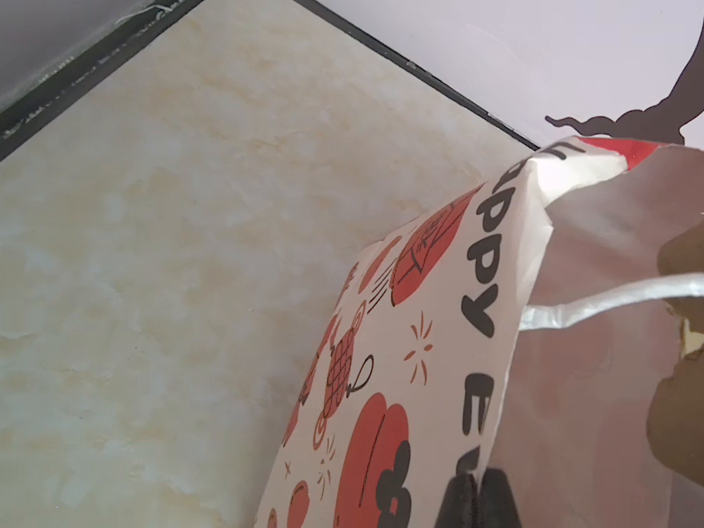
I'd like the distance from the camera to the red-and-white printed paper bag located at (x=398, y=390).
(A) 0.076 m
(B) 0.041 m
(C) 0.257 m
(D) 0.139 m

D

Measure how far the point at (x=208, y=15) and the red-and-white printed paper bag located at (x=398, y=390) are from each other.
(A) 0.332 m
(B) 0.512 m
(C) 0.789 m

B

distance from camera to the point at (x=370, y=151)?
(A) 0.261 m
(B) 0.512 m

B

Say which is more distant from the camera: the point at (x=208, y=15) or the point at (x=71, y=264).
(A) the point at (x=208, y=15)
(B) the point at (x=71, y=264)

A

please estimate depth for the point at (x=91, y=112)
(A) 0.208 m
(B) 0.450 m
(C) 0.306 m

B

How far back from the lens is the point at (x=115, y=391)?
(A) 0.362 m
(B) 0.635 m
(C) 1.116 m

A

distance from the point at (x=91, y=112) to the point at (x=115, y=391)?
(A) 0.225 m
(B) 0.040 m
(C) 0.126 m
(D) 0.071 m

A

I want to know how far the point at (x=91, y=218) is from the camera.
(A) 0.079 m
(B) 0.237 m
(C) 0.137 m
(D) 0.410 m

D

